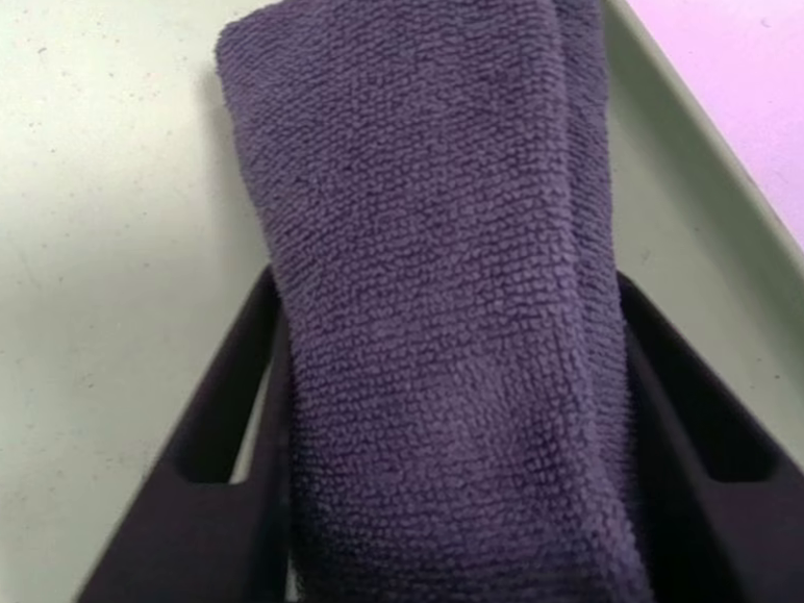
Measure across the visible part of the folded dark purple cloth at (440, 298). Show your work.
Real size ≈ 5.3 cm
Opposite edges: (285, 315), (617, 280)
Size in the image = √((617 - 285)² + (315 - 280)²) = 334 px
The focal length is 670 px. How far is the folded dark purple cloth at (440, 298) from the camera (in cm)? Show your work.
Depth = focal length × real size / size in the image = 670 × 5.3 / 334 = 10.6 cm
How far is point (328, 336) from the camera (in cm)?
10.5
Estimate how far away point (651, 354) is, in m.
0.106
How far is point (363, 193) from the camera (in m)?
0.104
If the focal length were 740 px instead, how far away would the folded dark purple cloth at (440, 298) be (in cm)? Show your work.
Depth = focal length × real size / size in the image = 740 × 5.3 / 334 = 11.7 cm
